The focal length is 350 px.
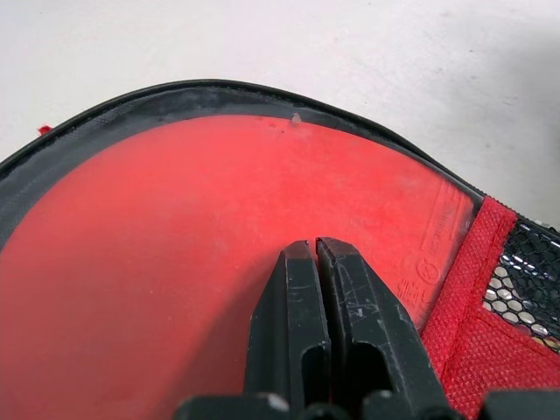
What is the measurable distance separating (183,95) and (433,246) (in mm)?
115

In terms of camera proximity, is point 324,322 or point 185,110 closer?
point 324,322

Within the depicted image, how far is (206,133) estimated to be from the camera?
0.442 feet

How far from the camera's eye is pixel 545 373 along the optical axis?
0.292 ft

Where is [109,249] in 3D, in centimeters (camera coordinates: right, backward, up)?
(-5.2, -10.5, -1.2)

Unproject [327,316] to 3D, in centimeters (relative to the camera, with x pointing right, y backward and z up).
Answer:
(1.0, -7.2, -2.2)

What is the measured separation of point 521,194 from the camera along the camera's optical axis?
0.15 m

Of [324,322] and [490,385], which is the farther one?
[490,385]

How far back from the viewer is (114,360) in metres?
0.09

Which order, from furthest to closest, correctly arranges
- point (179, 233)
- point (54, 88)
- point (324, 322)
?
point (54, 88)
point (179, 233)
point (324, 322)

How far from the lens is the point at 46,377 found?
3.40 inches

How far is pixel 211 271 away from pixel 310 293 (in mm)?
43

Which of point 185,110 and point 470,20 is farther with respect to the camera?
point 470,20

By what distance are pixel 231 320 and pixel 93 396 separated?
0.04 meters

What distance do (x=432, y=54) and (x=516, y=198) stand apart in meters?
0.12

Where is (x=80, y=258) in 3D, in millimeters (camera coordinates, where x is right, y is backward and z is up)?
(-60, -103, -14)

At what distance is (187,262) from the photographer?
10.4cm

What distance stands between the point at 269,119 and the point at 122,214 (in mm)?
67

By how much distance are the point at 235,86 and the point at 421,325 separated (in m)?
0.12

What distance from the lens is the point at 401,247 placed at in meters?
0.11

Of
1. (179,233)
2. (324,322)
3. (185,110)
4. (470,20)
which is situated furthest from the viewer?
(470,20)

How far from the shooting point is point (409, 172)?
0.421 ft

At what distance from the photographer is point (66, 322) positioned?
93 mm
